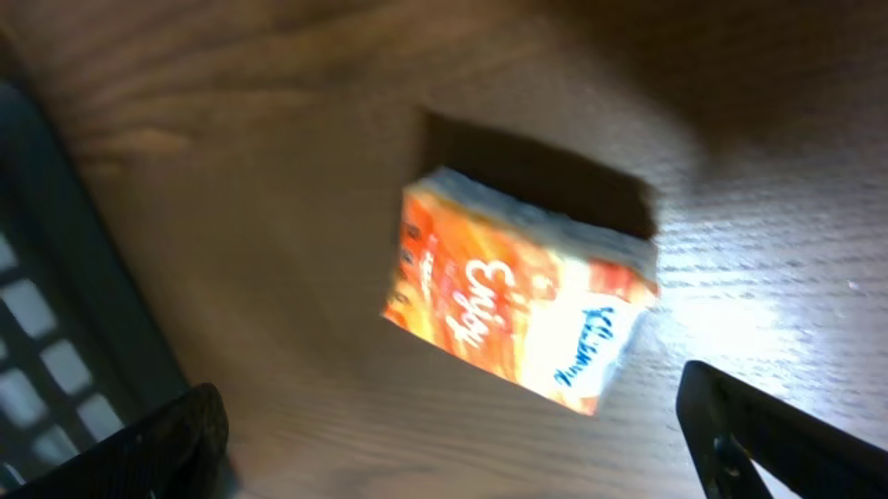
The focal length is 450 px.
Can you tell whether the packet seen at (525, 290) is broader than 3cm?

Yes

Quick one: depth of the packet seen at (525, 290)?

11.3cm

